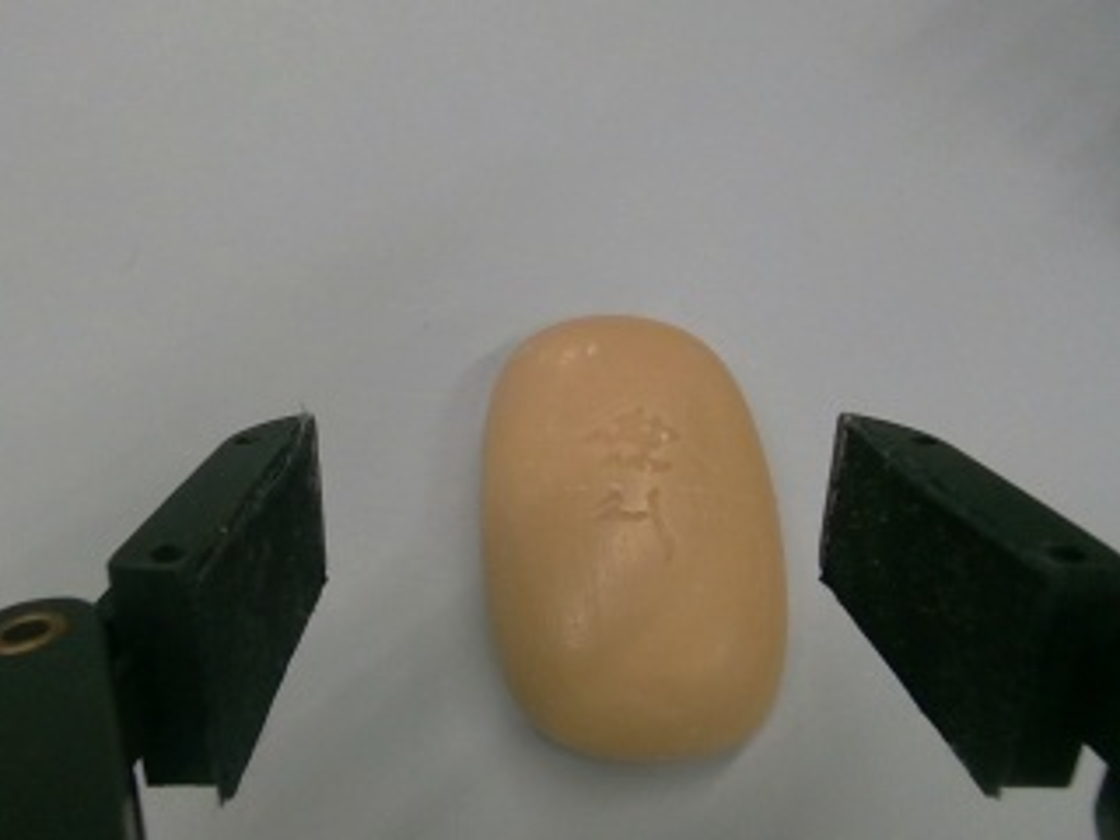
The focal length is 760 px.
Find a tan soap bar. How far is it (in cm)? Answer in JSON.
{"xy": [635, 579], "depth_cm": 13.5}
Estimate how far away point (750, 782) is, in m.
0.14
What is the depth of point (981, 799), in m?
0.14
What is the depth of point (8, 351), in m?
0.18
